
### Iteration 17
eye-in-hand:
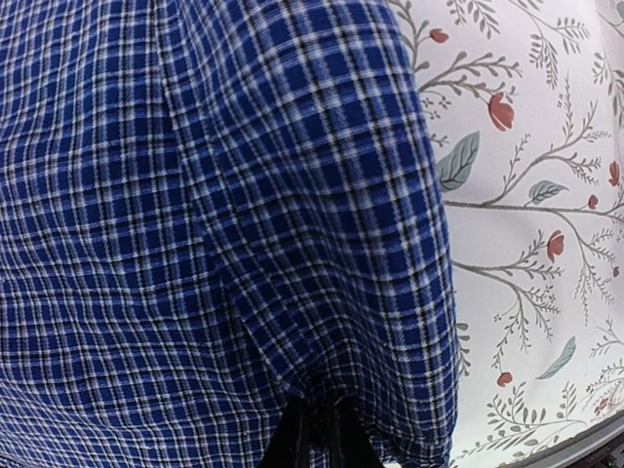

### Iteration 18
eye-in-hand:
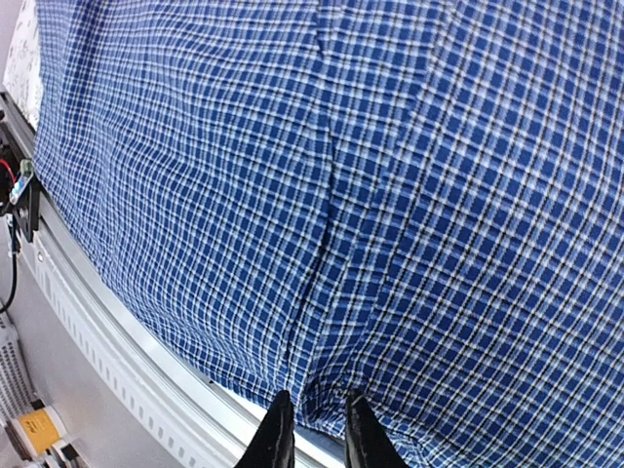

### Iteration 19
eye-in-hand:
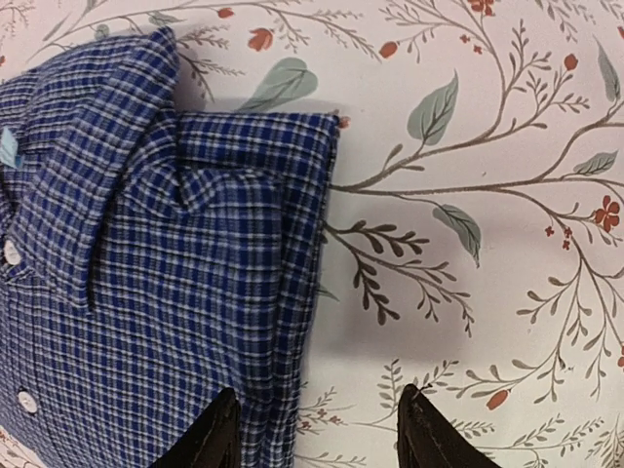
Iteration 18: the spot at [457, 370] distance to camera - 4 inches
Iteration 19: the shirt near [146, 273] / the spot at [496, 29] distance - 7 inches
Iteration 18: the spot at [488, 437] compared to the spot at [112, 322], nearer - The spot at [488, 437]
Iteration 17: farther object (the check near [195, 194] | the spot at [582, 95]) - The spot at [582, 95]
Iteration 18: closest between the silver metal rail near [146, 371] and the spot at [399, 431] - The spot at [399, 431]
